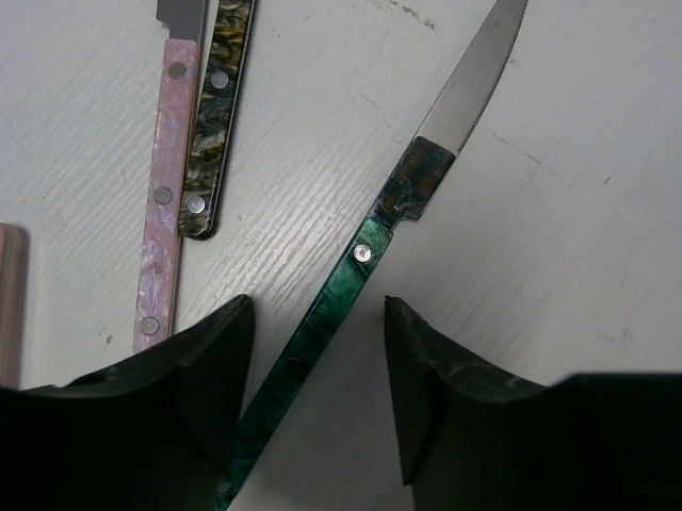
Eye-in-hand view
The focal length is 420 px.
camera-to-pixel (x=294, y=131) distance (mm): 155
the knife @ (x=409, y=181) observed depth (mm): 152
spatial distance the dark patterned handle @ (x=215, y=117) to the knife @ (x=409, y=181) (mm): 73
camera range to the pink handle @ (x=160, y=202) (mm): 149
camera depth of the dark patterned handle @ (x=215, y=117) (mm): 150
the white table @ (x=564, y=245) distance from lens (mm): 152
